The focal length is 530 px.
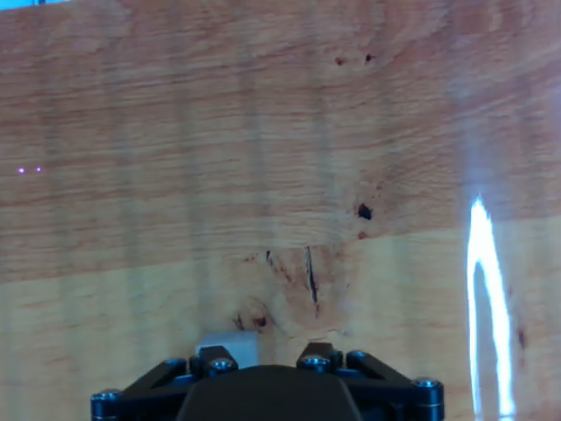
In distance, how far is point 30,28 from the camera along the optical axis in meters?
0.319

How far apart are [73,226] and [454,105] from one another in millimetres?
239

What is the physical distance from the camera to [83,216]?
1.036 ft

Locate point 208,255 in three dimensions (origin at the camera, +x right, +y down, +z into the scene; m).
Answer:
(-0.043, 0.027, 0.315)

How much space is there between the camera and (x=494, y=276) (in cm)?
31.4

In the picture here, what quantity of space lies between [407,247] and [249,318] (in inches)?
4.06

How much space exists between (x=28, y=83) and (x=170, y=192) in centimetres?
10.8

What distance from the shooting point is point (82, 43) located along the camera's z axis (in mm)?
319

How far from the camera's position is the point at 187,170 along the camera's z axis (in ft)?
1.040

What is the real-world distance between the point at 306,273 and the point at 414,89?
0.127 meters

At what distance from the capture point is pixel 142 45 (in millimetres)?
319

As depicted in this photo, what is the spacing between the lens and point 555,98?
31.7 centimetres

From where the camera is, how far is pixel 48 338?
1.028ft

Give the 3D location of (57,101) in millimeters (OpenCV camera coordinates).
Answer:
(-134, -66, 318)

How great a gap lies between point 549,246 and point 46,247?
0.299m

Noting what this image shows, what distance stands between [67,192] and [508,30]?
0.281 m

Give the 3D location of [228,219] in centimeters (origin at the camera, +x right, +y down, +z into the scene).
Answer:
(-3.1, 0.5, 31.6)

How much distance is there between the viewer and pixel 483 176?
31.6cm
